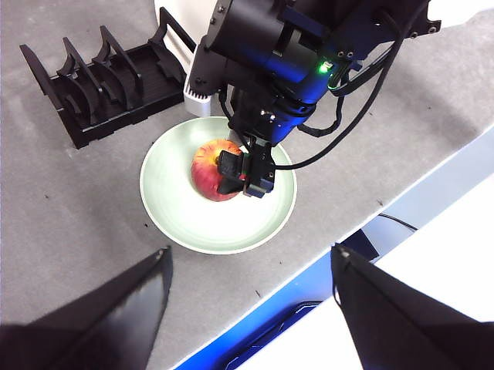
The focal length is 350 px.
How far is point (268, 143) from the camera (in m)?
0.361
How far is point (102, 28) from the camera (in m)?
0.471
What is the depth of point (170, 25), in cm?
50.3
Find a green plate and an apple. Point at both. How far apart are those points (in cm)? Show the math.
Green plate: at (235, 225), depth ≈ 44.1 cm
Apple: at (206, 177), depth ≈ 40.4 cm
Gap in the image plane ≈ 6.8 cm
Depth gap = 44.1 - 40.4 = 3.7 cm
Total distance = sqrt(gap in the image plane^2 + depth gap^2) = sqrt(6.8^2 + 3.7^2) = 7.7 cm
